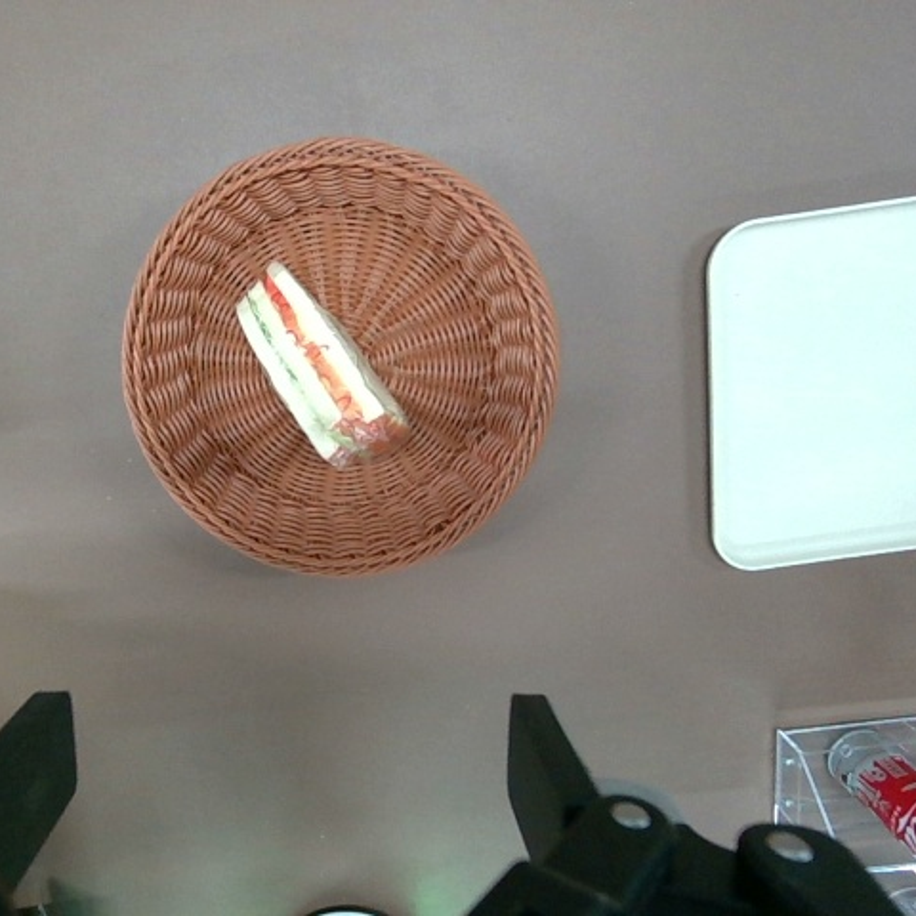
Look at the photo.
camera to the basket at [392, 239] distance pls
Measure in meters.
0.513 meters
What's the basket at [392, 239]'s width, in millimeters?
288 millimeters
